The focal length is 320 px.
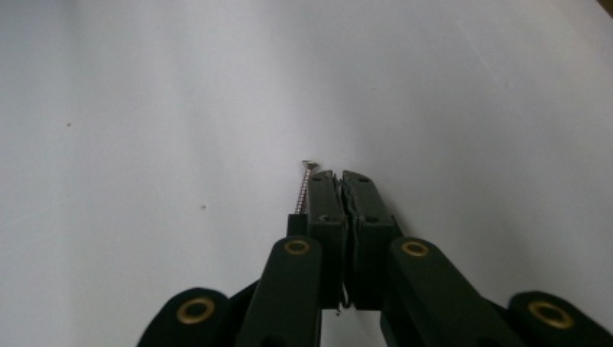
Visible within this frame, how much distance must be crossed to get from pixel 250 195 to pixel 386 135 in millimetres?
56

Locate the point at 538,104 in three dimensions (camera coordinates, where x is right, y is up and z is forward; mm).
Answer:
(90, 26, 120)

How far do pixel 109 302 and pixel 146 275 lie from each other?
0.015m

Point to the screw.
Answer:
[304,187]

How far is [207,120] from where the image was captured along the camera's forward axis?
0.421 feet

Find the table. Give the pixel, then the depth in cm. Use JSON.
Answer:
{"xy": [145, 109], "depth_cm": 13.2}

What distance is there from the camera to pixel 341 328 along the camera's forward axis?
0.284 ft

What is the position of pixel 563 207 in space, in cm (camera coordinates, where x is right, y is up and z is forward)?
(8.9, -1.2, 10.8)

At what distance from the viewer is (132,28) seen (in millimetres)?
147

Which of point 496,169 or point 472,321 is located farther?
point 496,169

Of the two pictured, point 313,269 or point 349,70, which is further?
point 349,70

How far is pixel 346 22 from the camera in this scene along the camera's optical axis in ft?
0.457

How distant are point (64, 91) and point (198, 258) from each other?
0.326 feet

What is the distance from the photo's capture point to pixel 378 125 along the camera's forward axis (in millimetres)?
122

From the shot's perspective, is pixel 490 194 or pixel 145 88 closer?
pixel 490 194

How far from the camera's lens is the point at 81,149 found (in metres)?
0.128

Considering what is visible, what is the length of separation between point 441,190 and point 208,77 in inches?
4.12

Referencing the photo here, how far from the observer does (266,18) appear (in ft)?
0.470

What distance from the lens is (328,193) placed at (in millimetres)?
88
